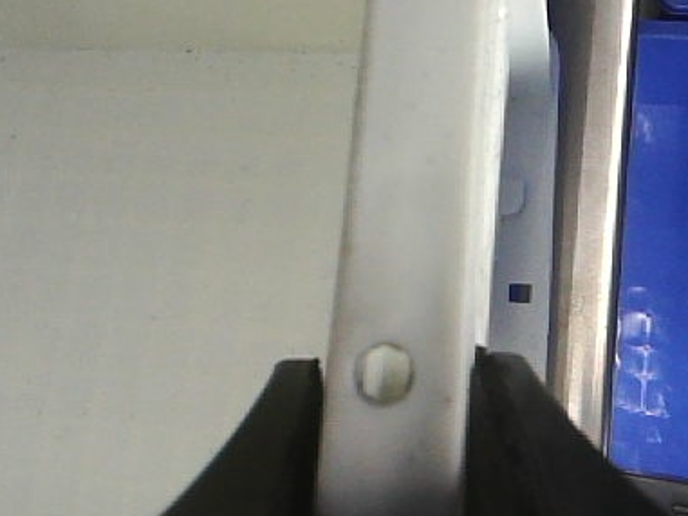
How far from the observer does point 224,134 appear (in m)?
0.35

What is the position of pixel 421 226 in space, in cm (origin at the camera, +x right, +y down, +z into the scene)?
(0.9, -0.4, 10.2)

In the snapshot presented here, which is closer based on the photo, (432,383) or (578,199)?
(432,383)

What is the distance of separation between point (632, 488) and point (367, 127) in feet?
0.16

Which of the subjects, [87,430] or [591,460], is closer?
[591,460]

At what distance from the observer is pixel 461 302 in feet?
0.33

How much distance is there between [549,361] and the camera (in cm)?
34.8

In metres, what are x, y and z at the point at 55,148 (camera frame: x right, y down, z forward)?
(-0.114, -0.044, 0.362)

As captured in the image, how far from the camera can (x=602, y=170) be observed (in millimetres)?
353

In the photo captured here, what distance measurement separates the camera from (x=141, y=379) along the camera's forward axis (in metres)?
0.34

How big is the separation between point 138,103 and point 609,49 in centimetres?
19.5

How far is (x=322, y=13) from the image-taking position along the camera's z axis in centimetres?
31.3

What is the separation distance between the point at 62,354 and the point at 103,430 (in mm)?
33

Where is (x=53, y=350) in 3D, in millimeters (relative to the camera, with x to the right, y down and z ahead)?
(-109, 34, 349)

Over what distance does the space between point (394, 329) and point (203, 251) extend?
249mm

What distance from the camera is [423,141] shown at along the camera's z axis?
10.7 centimetres

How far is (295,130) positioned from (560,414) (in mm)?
250

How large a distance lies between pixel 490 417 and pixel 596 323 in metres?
0.25

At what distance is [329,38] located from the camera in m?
0.33

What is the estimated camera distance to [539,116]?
0.34 m

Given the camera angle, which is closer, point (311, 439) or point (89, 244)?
point (311, 439)
